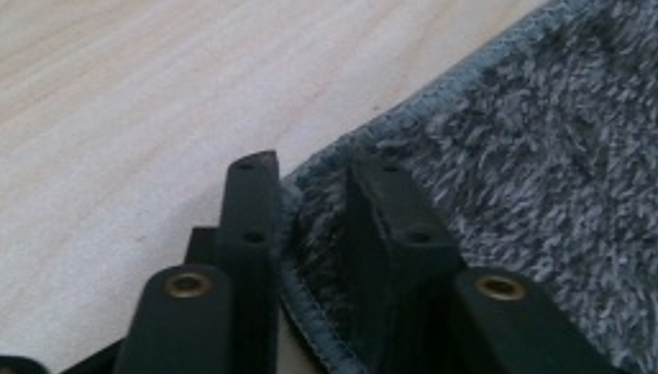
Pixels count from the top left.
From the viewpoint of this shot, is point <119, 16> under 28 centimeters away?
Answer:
yep
